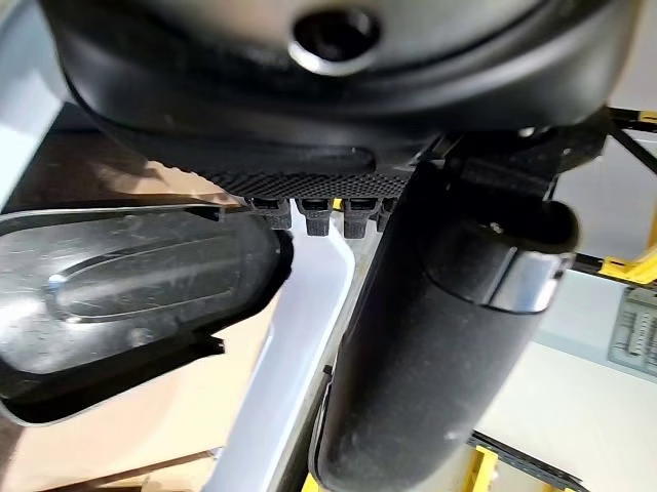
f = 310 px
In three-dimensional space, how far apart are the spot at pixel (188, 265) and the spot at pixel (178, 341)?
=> 0.074 meters.
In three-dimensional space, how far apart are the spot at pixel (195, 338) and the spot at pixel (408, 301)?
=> 0.293 meters.
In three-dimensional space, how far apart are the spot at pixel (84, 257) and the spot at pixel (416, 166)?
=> 0.252 meters.
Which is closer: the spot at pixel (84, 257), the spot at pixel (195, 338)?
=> The spot at pixel (84, 257).
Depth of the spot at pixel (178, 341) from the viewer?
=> 0.288 meters.
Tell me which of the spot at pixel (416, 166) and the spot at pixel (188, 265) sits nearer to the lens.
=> The spot at pixel (416, 166).
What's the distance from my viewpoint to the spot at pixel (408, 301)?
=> 0.063 meters.
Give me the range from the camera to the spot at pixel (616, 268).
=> 0.643 meters.
